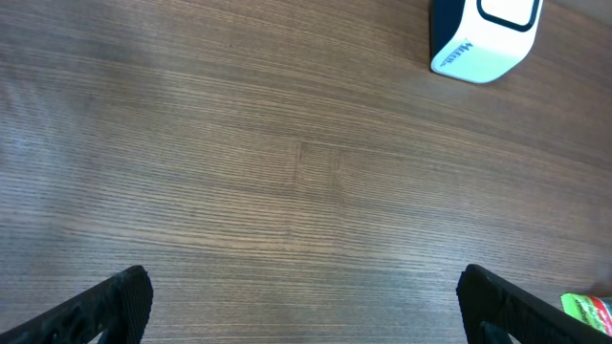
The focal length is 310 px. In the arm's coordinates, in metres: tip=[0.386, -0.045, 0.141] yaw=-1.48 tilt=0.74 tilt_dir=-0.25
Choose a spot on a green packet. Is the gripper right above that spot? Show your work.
Green packet: pixel (587, 309)
Spot straight below the gripper: (246, 261)
Gap right in the picture: about 0.351 m
Gap up in the picture: about -0.050 m
Picture right, in the arm's axes = (cos(yaw), sin(yaw)) = (cos(-1.48), sin(-1.48)) = (0.091, -0.996)
Picture up, in the arm's axes = (-sin(yaw), cos(yaw)) = (0.996, 0.091)
Move = gap right * picture right + gap up * picture up = 0.351 * (0.091, -0.996) + (-0.050) * (0.996, 0.091) = (-0.018, -0.354) m
Goal = tip + move = (0.386, -0.045) + (-0.018, -0.354) = (0.368, -0.399) m
Length of the move = sqrt((-0.018)^2 + (-0.354)^2) = 0.354 m
Lined up (within 0.02 m)? 0.354 >= 0.02, so no
